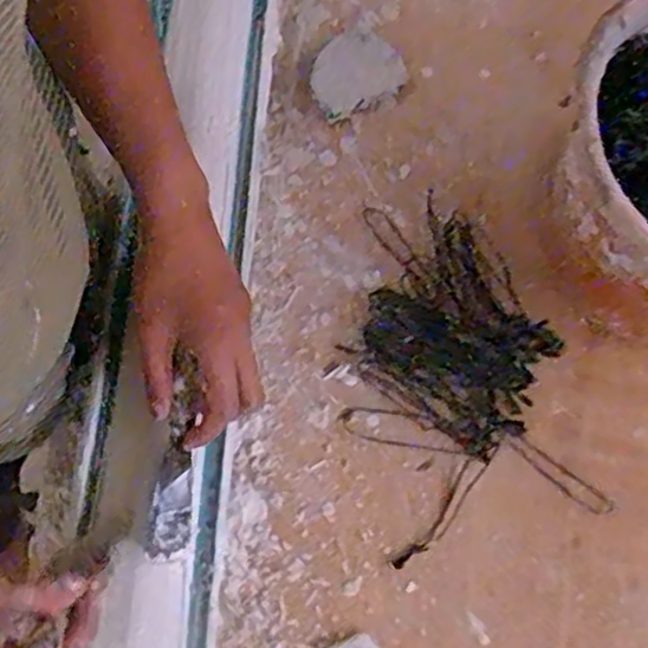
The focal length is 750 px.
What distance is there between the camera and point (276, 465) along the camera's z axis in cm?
61.2

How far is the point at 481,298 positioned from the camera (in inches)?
26.33

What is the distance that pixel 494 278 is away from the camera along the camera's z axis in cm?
67.2

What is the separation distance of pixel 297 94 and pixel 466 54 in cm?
17.2

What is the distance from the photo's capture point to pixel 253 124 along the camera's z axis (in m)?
0.620

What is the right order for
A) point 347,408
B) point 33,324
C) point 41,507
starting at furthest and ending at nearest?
1. point 347,408
2. point 41,507
3. point 33,324

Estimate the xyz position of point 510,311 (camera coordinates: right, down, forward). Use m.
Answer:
(0.149, -0.013, 0.668)

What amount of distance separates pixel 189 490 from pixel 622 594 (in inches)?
13.47

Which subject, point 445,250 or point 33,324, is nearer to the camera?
point 33,324

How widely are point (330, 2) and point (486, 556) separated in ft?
1.659

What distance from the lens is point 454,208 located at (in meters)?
0.685

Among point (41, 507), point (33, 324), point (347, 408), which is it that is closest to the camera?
point (33, 324)

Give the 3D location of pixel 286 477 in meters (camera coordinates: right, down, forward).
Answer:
(-0.033, 0.119, 0.611)

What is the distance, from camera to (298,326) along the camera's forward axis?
642mm

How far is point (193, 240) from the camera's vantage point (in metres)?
0.492

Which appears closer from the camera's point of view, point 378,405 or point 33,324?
point 33,324

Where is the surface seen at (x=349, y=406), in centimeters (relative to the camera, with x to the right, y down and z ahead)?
(1.6, 6.5, 63.2)

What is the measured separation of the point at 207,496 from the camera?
53.8 cm

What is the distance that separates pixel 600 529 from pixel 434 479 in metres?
0.130

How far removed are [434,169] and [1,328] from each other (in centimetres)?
44.1

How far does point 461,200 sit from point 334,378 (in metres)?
0.198

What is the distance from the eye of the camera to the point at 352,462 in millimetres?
622
